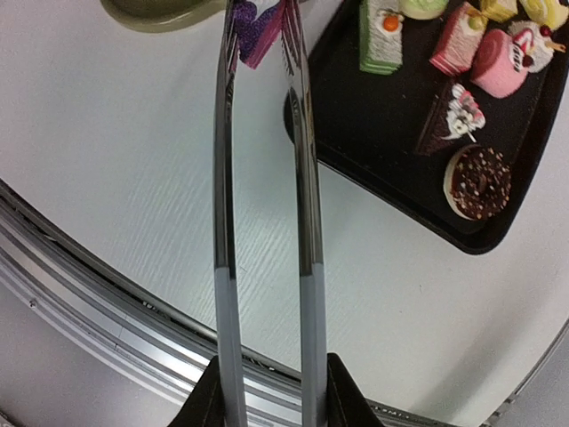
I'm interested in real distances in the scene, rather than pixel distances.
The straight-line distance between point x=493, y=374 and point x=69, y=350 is 54.7 centimetres.
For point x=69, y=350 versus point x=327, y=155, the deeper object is point x=69, y=350.
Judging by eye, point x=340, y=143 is 25.2 centimetres from the camera.
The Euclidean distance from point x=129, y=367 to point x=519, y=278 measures 45.7 centimetres.
